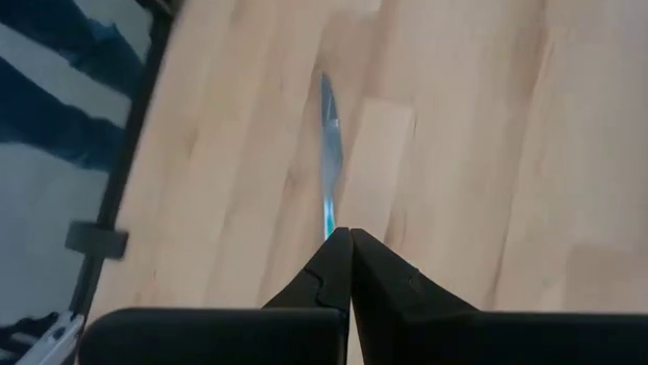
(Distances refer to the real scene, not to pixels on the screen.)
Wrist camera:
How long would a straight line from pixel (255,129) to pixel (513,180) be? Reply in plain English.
221 millimetres or so.
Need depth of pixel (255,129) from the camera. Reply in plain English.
It's 304 millimetres away.
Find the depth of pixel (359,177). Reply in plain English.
286 millimetres.
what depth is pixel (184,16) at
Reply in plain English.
Estimated at 332 millimetres.
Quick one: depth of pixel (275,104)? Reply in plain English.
Depth: 306 millimetres.
